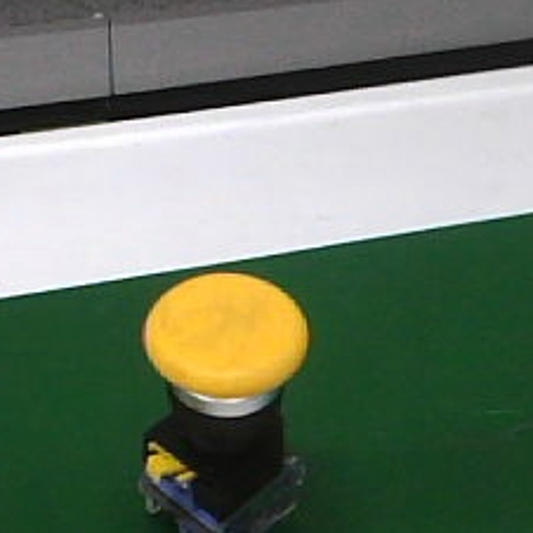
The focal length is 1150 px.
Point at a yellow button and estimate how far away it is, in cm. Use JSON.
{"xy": [229, 338], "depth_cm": 26.3}
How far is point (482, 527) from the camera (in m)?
0.320
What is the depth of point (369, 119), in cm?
55.8
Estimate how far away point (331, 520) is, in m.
0.324
